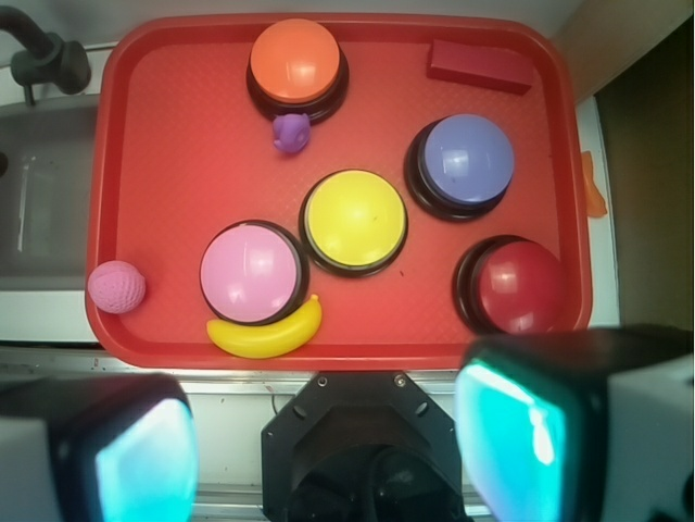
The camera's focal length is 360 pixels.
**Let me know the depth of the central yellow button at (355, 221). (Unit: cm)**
Approximately 25.7 cm.

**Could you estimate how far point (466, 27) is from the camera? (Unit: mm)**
Approximately 295 mm.

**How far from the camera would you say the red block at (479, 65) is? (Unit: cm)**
Approximately 29.7 cm.

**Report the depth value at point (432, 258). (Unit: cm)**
Approximately 29.1 cm.

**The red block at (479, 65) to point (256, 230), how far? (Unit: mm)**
Approximately 236 mm.

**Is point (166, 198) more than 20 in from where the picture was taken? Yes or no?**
No.

